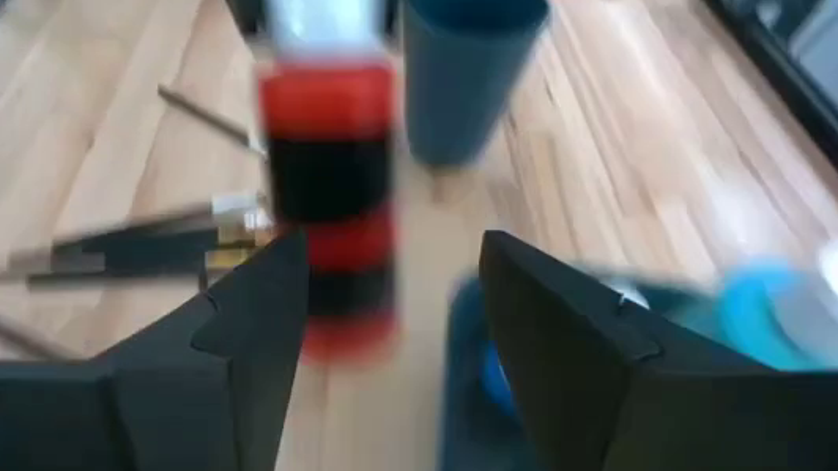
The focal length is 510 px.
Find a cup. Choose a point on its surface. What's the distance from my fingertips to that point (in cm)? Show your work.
Where the fingertips would meet: pixel (404, 284), depth ~ 10.9 cm
Cup: pixel (476, 11), depth ~ 33.7 cm
Ahead = object depth - fingertip depth = 33.7 - 10.9 = 22.8 cm
Right of the fingertips ~ 7.0 cm
Down from the fingertips ~ -14.2 cm
Distance = sqrt(ahead**2 + right**2 + down**2) = sqrt(22.8**2 + 7.0**2 + (-14.2)**2) = 27.8 cm
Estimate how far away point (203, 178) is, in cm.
37.0
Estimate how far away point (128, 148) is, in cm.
38.6
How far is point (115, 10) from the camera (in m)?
0.500
